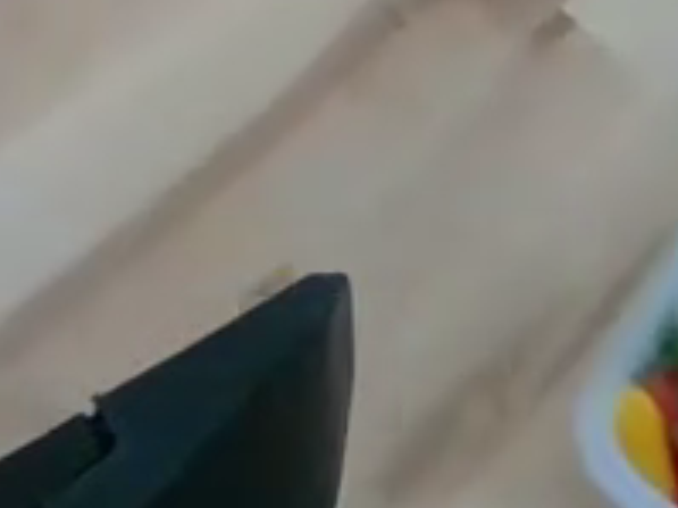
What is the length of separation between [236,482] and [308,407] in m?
0.015

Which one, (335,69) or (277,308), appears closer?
(277,308)

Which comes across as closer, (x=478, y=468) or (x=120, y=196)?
(x=478, y=468)

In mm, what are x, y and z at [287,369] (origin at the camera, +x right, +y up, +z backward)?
(-3, -9, -87)

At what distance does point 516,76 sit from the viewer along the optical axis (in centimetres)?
39.0

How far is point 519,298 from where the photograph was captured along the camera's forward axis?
35.8 centimetres

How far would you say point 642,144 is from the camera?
384 mm

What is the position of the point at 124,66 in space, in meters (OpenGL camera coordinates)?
(-0.070, 0.063, -0.377)

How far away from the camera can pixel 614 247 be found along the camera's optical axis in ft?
1.206

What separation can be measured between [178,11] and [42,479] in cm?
33.3

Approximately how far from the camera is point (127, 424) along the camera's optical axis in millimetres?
77

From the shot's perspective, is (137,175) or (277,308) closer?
(277,308)

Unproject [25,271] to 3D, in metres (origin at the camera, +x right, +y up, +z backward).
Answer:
(-0.091, -0.004, -0.349)

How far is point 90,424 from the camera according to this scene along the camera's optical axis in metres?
0.078

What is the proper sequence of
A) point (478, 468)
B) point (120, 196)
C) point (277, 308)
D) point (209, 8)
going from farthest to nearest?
1. point (209, 8)
2. point (120, 196)
3. point (478, 468)
4. point (277, 308)

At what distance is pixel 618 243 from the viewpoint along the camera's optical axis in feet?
1.208

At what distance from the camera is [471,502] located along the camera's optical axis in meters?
0.333

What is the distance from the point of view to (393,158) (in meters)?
0.374

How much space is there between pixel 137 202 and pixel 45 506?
0.298 m

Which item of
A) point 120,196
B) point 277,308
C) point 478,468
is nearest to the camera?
point 277,308

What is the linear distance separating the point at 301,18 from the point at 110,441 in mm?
329

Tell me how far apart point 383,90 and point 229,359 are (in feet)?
0.993

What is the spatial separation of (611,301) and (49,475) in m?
0.309
